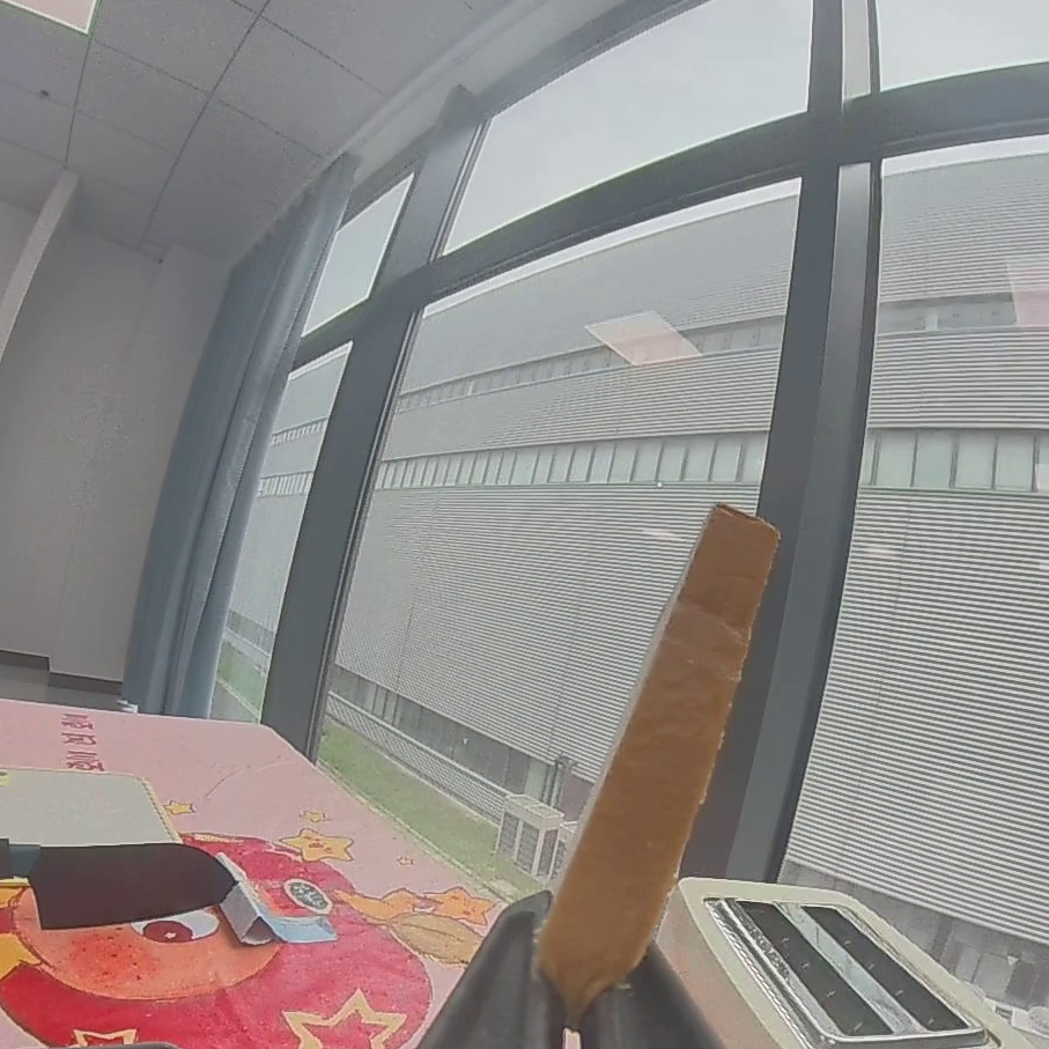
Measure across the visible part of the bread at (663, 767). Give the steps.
Actual size ≈ 1.2 cm
Edge pixels: (613, 750), (709, 784)
Apparent size = sqrt((709 - 613)^2 + (784 - 750)^2) = 102 px
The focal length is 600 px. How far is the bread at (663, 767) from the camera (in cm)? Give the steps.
Distance from the camera = focal length * actual size / apparent size = 600 * 1.2 / 102 = 7.1 cm
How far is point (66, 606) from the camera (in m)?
2.974
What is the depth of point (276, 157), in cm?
223.7
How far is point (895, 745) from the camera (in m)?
0.665
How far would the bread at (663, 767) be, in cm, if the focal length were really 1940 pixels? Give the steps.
Distance from the camera = focal length * actual size / apparent size = 1940 * 1.2 / 102 = 22.8 cm
